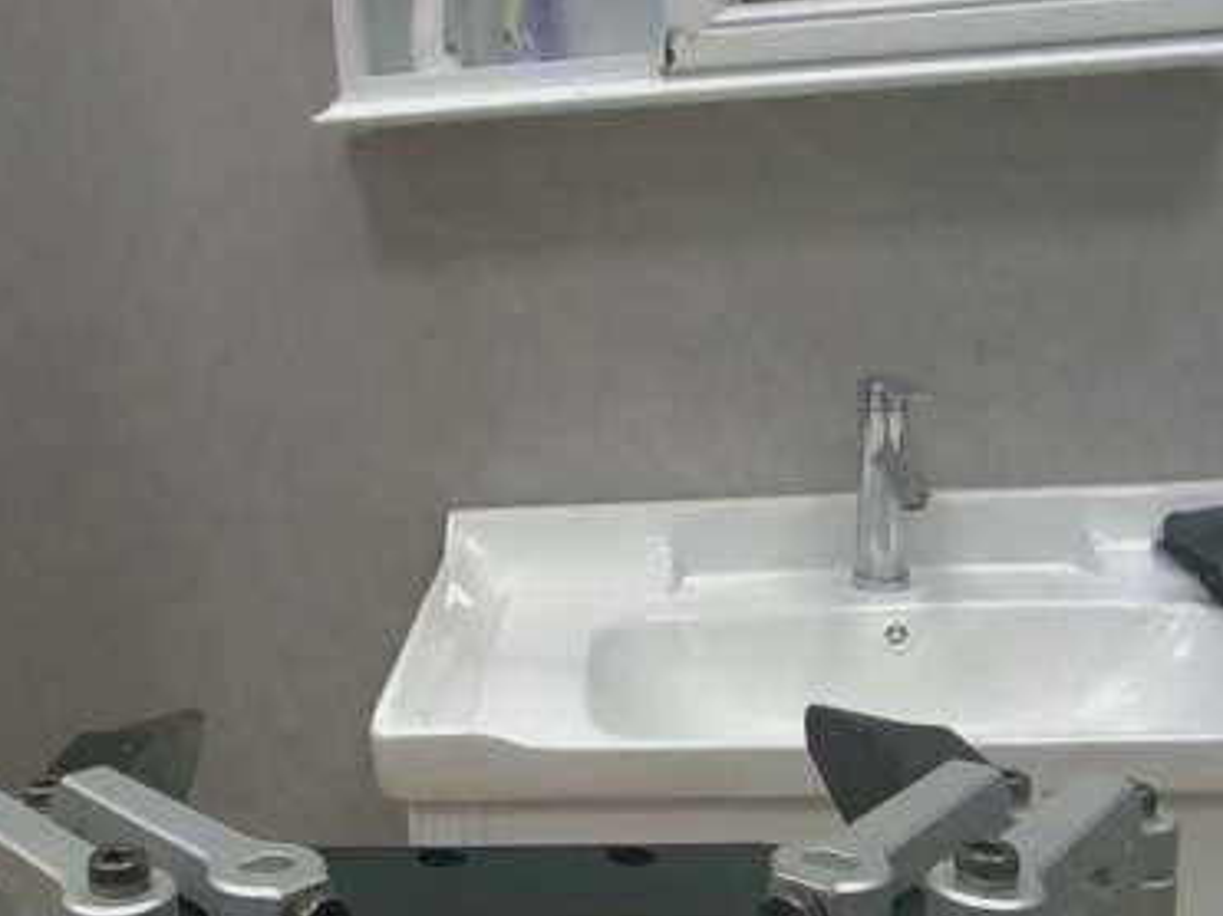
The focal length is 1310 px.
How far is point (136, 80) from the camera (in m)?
1.163
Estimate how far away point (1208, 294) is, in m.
1.115
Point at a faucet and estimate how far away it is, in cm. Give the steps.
Position in the image: (891, 486)
Edge pixels: (888, 588), (895, 377)
Apparent size = √((895 − 888)² + (588 − 377)²) = 211 px
Physical size ≈ 18.5 cm
Distance = focal length × physical size ÷ apparent size = 1310 × 18.5 ÷ 211 = 114.9 cm
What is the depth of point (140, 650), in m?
1.269
